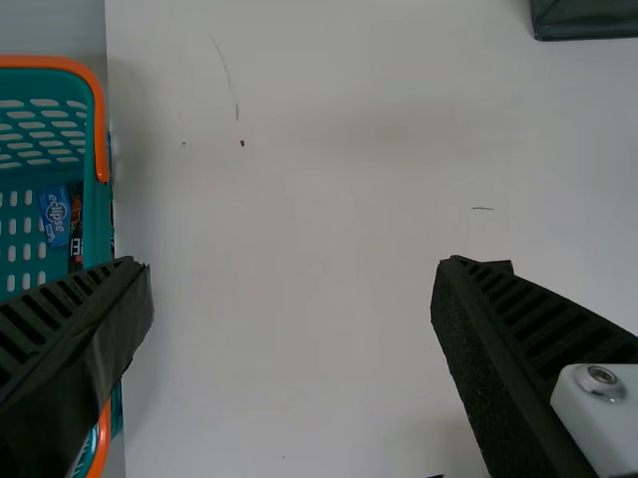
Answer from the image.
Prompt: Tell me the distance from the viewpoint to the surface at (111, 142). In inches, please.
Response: 14.9 in.

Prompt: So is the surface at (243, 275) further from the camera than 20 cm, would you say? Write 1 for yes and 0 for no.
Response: 1

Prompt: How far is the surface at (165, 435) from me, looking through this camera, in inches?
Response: 13.1 in.

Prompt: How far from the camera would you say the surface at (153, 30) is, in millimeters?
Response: 411 mm.

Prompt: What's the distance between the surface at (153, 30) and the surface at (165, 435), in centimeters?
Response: 40.1 cm.

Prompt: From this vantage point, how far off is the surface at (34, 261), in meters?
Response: 0.475 m.

